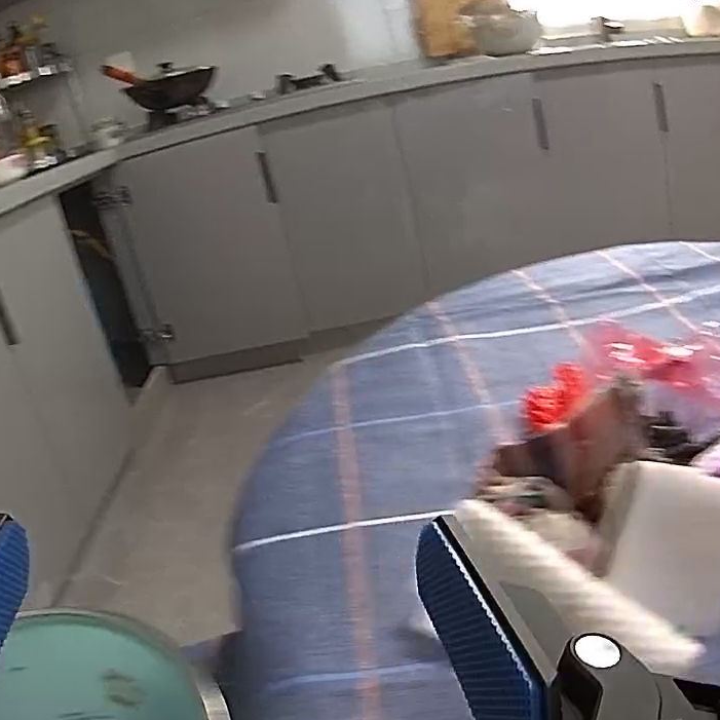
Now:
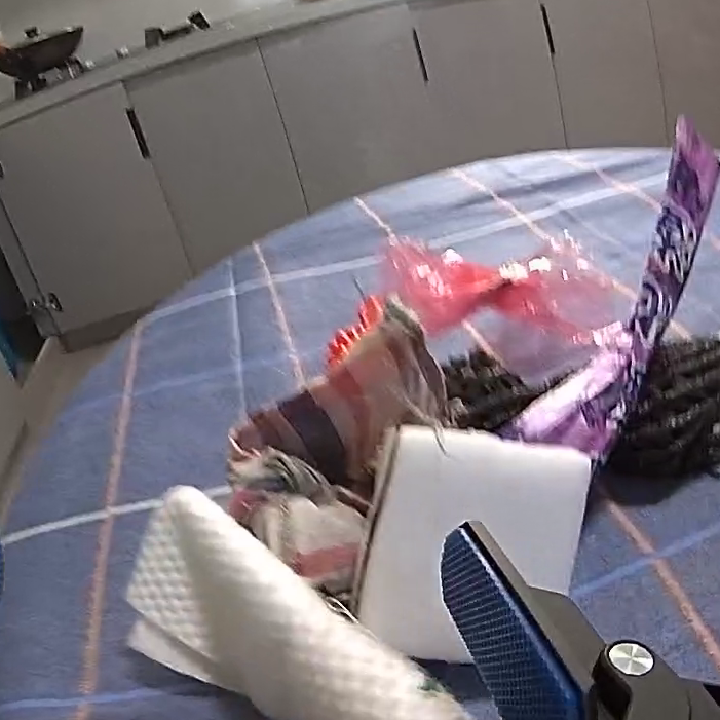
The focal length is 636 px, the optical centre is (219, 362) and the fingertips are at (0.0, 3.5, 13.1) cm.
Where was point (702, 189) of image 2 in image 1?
out of view
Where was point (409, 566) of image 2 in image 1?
[650, 564]
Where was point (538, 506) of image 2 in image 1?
out of view
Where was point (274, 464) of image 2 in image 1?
[536, 486]
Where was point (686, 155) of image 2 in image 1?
out of view
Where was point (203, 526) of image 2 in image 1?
[496, 529]
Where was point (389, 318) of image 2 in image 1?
[622, 381]
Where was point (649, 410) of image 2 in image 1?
out of view
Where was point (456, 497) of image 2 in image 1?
[676, 514]
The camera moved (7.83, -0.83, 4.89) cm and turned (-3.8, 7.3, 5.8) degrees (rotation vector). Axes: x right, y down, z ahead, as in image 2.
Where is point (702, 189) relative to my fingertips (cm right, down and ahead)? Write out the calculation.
Same point in image 1: out of view, so can't triangulate
Estimated depth ~ 18.1 cm
Right of the camera ~ 18.1 cm
Down from the camera ~ -6.5 cm
From the fingertips = (right, down, depth) - fingertips = (18.1, -6.5, 18.1) - (0.0, 3.5, 13.1) = (18.1, -10.0, 5.0) cm
Between the fingers? no
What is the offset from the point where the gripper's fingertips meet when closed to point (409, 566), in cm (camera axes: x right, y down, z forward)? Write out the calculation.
Same point in image 1: (650, 564)
Lens distortion: too large to triangulate
Estimated depth ~ 14.1 cm
Right of the camera ~ 4.5 cm
Down from the camera ~ 4.9 cm
From the fingertips = (right, down, depth) - fingertips = (4.5, 4.9, 14.1) - (0.0, 3.5, 13.1) = (4.5, 1.4, 1.0) cm
Between the fingers? maybe
